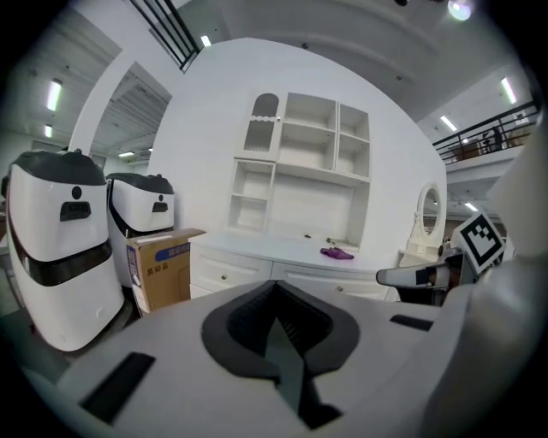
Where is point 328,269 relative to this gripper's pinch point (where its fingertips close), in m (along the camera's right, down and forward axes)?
(0.211, 0.149, 0.370)

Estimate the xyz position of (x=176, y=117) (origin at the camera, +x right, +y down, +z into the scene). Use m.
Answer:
(-1.149, -1.203, 1.071)

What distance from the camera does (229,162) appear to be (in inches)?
41.76

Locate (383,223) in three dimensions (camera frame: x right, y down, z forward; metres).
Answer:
(1.009, 0.043, 0.990)

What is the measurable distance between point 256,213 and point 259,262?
62.8 centimetres

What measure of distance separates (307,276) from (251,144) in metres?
0.871

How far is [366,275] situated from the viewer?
47.1cm

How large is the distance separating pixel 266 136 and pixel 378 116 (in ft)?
4.087

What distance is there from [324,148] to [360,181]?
0.446 meters

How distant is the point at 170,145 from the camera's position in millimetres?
1093

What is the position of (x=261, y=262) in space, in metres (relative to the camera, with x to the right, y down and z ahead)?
(-0.050, 0.171, 0.496)

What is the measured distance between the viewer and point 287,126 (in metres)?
0.823

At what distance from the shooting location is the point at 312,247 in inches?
29.87

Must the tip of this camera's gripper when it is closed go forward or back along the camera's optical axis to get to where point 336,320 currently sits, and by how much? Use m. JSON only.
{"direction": "back", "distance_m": 0.062}

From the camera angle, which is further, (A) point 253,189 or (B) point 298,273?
(A) point 253,189

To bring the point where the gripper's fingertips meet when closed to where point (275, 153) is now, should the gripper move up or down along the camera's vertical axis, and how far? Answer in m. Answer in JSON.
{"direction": "up", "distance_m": 0.485}

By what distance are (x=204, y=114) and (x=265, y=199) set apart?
1.218 metres

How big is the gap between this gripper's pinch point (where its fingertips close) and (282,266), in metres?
0.405

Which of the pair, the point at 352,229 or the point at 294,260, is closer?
the point at 294,260

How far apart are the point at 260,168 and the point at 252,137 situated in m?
0.238

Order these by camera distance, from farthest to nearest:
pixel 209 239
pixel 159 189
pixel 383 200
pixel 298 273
pixel 383 200 → pixel 159 189 → pixel 209 239 → pixel 298 273

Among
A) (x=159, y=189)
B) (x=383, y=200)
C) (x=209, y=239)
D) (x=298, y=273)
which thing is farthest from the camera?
(x=383, y=200)

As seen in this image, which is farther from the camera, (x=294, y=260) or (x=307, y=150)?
(x=307, y=150)

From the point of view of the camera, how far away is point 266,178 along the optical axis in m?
1.060

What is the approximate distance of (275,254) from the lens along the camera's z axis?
53.3cm

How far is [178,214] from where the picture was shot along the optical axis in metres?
1.123

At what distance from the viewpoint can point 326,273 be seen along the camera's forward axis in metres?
0.482
